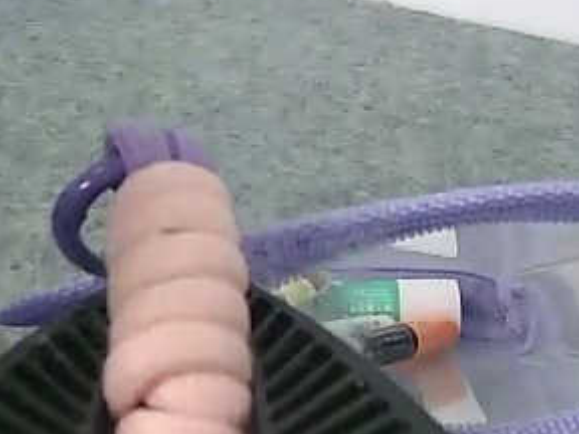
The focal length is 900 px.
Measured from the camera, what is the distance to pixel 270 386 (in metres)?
0.104

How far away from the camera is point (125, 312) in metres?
0.106

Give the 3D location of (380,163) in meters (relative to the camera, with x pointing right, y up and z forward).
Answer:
(0.042, 0.025, 0.419)

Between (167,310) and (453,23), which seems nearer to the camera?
(167,310)

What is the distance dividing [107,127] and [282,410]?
1.186ft

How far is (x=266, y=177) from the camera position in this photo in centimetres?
41.3

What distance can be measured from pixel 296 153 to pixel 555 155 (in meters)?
0.119

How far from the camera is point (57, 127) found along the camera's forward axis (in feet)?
1.463

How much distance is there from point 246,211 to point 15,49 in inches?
7.78

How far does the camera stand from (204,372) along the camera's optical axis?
101 mm

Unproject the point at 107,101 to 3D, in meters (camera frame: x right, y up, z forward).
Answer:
(-0.094, 0.060, 0.462)

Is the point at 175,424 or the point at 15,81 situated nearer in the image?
the point at 175,424

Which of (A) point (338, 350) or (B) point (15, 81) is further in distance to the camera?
(B) point (15, 81)

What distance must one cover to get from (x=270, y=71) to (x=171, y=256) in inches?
15.02

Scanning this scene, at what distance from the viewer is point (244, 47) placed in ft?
1.643

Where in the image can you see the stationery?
(384, 312)

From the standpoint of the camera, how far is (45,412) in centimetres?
9.6

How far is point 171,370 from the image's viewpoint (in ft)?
0.327
